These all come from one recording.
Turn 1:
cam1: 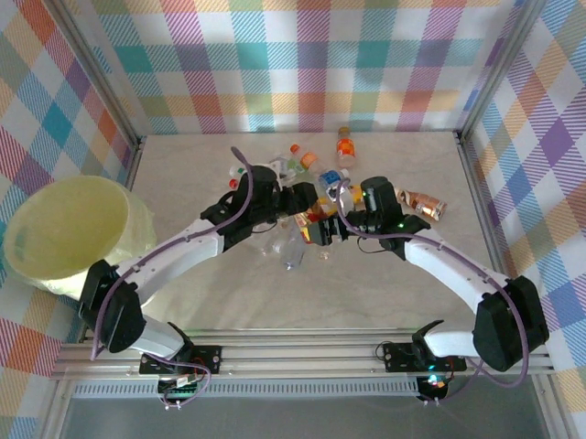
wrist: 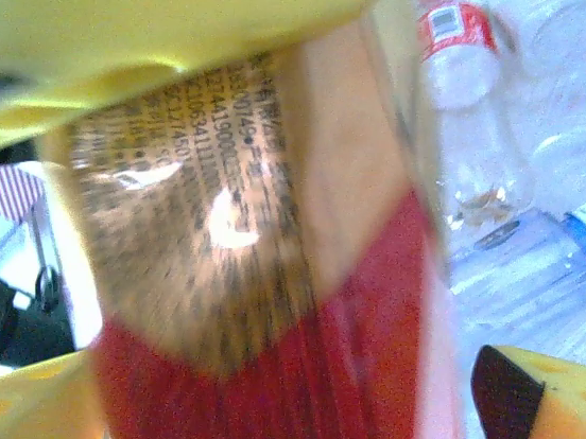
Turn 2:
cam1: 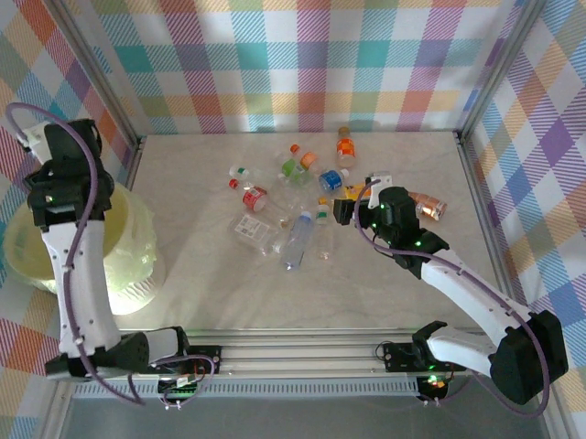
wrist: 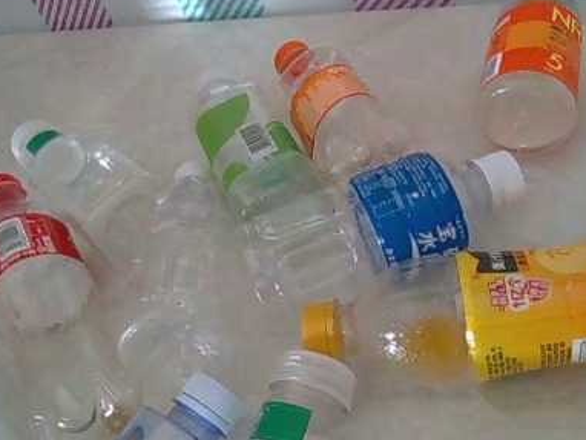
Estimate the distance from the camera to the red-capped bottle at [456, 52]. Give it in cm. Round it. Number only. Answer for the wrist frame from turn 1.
28
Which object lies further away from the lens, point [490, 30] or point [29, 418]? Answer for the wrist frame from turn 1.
point [490, 30]
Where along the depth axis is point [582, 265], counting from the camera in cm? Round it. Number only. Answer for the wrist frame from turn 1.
22
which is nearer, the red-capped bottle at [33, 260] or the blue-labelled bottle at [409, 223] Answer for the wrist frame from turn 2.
blue-labelled bottle
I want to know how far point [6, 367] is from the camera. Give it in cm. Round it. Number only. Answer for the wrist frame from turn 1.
40
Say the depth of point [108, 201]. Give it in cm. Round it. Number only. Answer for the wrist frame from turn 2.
38
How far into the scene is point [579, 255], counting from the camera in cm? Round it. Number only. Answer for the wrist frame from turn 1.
21
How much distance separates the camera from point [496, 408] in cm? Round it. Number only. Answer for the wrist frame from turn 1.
9
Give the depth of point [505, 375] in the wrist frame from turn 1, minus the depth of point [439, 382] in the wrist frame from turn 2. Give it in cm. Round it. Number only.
-22
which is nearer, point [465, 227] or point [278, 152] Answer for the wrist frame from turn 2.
point [465, 227]
